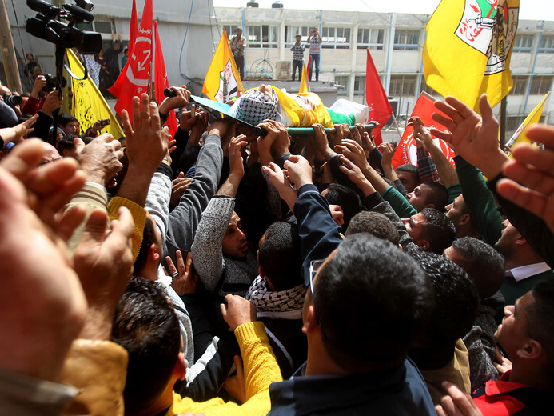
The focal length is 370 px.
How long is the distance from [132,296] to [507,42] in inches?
153

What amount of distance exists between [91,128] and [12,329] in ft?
16.0

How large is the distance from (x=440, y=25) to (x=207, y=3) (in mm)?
13637

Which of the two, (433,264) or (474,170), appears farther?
(474,170)

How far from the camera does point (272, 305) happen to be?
1.62 metres

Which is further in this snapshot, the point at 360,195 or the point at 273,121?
the point at 360,195

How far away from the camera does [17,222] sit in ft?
1.88

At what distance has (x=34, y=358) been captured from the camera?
22.2 inches

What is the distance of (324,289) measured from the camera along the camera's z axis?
1.00 m

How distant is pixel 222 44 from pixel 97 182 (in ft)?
17.0

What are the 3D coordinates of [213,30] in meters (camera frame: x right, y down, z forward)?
(-2.67, -7.44, 15.85)

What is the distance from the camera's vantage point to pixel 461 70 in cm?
372

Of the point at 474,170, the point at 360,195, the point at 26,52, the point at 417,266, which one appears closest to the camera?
the point at 417,266

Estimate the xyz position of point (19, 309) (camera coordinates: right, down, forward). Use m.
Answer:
(-0.37, 0.14, 0.55)

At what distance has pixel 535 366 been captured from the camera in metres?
1.29

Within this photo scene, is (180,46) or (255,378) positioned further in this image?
(180,46)

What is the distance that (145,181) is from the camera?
1.53 metres

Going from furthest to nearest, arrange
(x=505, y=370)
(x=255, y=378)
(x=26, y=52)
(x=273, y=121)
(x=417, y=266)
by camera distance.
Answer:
(x=26, y=52) → (x=273, y=121) → (x=505, y=370) → (x=255, y=378) → (x=417, y=266)

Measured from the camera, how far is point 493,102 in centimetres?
344

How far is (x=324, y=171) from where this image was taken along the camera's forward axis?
11.0ft

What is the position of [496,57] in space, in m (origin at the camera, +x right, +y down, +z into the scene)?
(2.07, -1.42, 3.45)

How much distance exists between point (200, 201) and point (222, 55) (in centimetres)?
433

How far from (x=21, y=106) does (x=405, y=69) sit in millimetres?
23076
